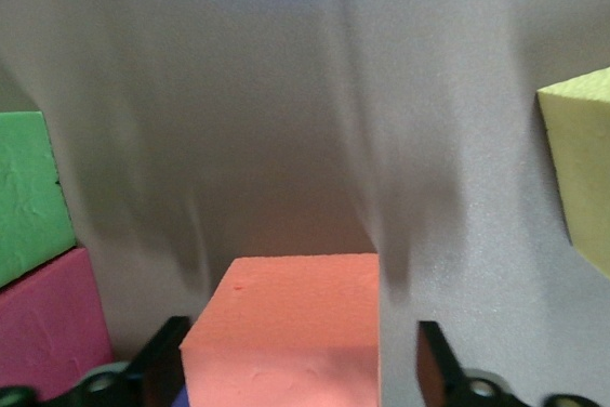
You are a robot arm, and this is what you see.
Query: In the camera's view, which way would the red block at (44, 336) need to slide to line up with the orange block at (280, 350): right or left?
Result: Right
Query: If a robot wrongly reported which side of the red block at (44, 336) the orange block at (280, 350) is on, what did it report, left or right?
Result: Left
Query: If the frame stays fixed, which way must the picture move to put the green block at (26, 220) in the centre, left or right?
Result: Right
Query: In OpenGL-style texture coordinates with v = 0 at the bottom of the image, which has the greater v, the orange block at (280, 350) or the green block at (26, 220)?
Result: The green block
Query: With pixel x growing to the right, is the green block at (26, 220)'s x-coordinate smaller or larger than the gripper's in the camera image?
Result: Smaller
